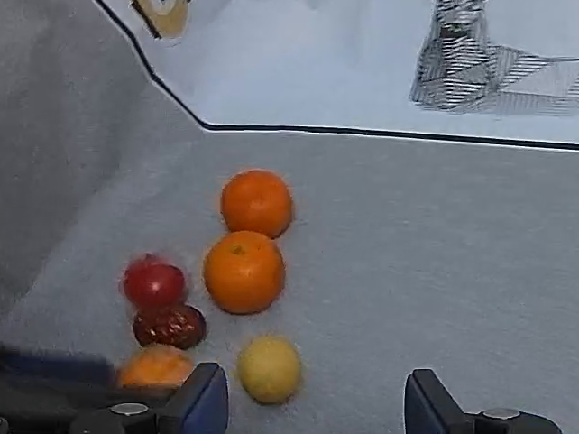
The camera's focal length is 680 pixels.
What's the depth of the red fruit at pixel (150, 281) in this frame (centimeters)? Approximately 30.7 centimeters.
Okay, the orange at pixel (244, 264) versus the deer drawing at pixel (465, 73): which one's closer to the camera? The orange.
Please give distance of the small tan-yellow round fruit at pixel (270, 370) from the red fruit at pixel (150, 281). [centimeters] Approximately 8.3 centimeters.
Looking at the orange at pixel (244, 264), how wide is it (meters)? Approximately 0.037 meters.
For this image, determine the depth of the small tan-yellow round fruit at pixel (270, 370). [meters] Approximately 0.258 meters.
